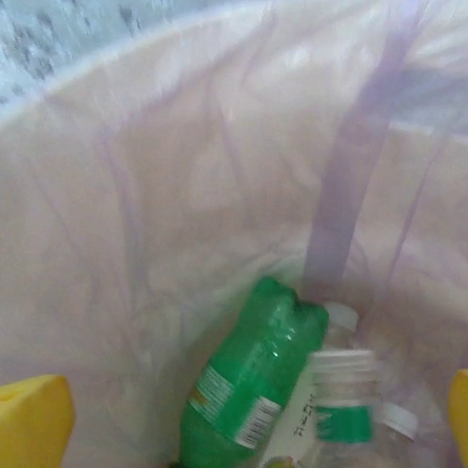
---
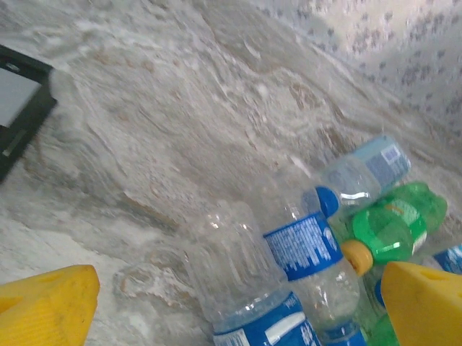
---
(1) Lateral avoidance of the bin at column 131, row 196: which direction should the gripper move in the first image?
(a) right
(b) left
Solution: a
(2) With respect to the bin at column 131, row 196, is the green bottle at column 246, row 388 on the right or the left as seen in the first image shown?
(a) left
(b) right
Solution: b
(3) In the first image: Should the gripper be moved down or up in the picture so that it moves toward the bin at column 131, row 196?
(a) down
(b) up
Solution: b
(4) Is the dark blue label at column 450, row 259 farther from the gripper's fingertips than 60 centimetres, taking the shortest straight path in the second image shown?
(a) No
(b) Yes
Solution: a
